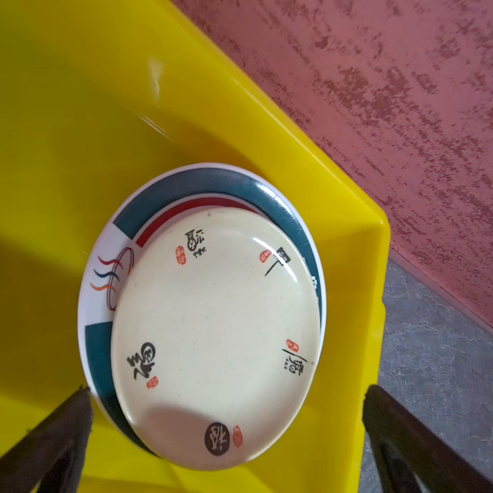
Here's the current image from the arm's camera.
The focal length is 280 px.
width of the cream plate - 13.6 centimetres.
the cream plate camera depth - 18.3 centimetres.
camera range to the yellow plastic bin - 19.0 centimetres.
